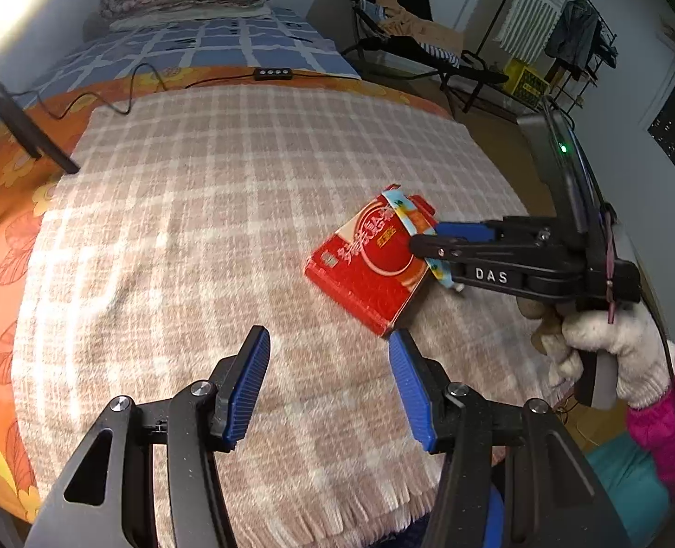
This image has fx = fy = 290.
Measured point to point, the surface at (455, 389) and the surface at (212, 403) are 7.3 cm apart.
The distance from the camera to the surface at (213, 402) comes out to 7.3 cm.
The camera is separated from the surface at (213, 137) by 27.0 cm.
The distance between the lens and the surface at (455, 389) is 7.7 cm.
